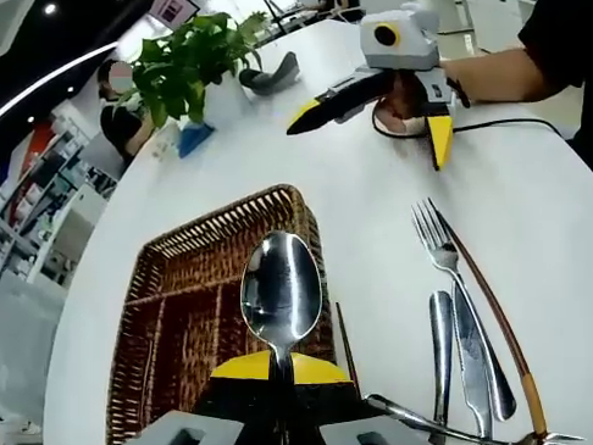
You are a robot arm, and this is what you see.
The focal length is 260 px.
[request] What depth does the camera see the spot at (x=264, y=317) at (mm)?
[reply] ~110 mm
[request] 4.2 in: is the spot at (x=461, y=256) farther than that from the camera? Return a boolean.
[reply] True
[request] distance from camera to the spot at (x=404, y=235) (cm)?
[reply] ~19.4 cm
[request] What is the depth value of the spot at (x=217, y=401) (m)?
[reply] ~0.066 m
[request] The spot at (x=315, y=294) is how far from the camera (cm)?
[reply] ~11.4 cm
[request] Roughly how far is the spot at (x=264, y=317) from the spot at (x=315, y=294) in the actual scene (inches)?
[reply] ~1.0 in
